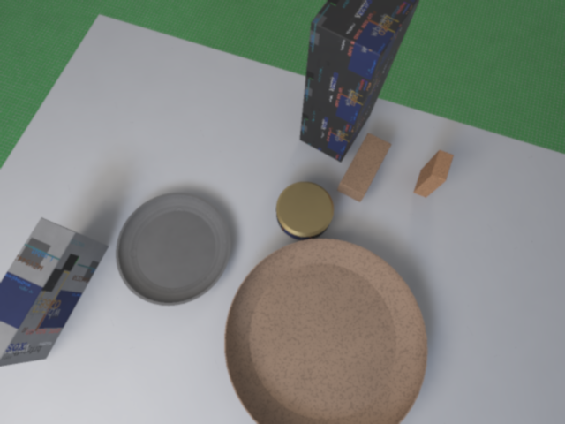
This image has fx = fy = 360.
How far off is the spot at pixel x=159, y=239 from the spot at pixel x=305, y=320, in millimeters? approximately 247 mm
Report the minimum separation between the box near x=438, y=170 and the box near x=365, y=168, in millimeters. approximately 61 mm
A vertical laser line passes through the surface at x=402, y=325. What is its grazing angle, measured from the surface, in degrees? approximately 59°
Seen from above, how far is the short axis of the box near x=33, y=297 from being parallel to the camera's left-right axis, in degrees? approximately 22°
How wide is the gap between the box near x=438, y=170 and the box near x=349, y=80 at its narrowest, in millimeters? approximately 115 mm
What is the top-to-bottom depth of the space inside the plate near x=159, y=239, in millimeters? approximately 13 mm
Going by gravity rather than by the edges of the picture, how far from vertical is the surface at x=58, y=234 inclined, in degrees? approximately 90°
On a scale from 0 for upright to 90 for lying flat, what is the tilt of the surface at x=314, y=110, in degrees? approximately 0°
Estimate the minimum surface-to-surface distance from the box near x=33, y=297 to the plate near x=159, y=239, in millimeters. approximately 18 mm
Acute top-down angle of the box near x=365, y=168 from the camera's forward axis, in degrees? approximately 29°
